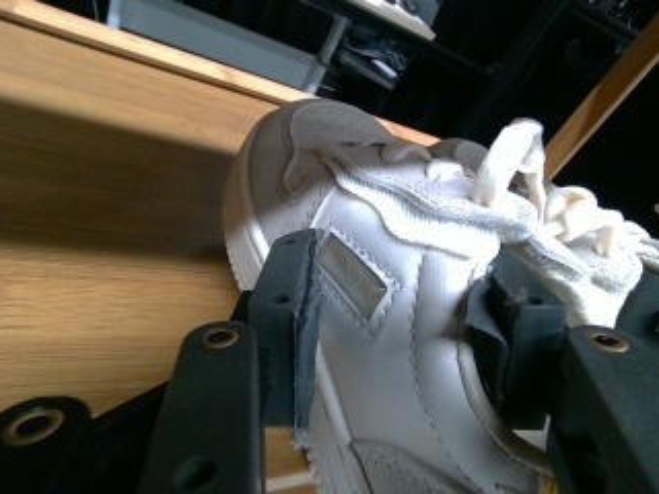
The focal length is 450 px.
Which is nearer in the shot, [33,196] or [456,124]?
[33,196]

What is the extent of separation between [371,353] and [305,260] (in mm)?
23

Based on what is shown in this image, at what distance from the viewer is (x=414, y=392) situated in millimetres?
83

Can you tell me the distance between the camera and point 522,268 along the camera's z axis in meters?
0.086

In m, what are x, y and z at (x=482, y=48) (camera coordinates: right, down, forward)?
(0.483, -0.625, 1.379)

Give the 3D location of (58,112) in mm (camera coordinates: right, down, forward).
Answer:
(-103, -51, 174)

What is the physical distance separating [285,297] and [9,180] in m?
0.115

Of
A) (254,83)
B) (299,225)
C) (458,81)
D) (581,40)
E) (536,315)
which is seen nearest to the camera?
(536,315)

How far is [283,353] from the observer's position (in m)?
0.075

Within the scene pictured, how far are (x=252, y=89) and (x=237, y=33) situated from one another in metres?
1.641

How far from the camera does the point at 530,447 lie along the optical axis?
0.250 ft

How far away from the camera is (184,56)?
24.7cm

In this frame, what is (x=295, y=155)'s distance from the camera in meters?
0.131

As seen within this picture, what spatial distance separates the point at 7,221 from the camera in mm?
131

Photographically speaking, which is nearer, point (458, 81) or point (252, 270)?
point (252, 270)

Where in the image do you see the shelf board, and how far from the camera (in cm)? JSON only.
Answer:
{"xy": [68, 237], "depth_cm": 13.7}

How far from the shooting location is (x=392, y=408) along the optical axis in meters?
0.085
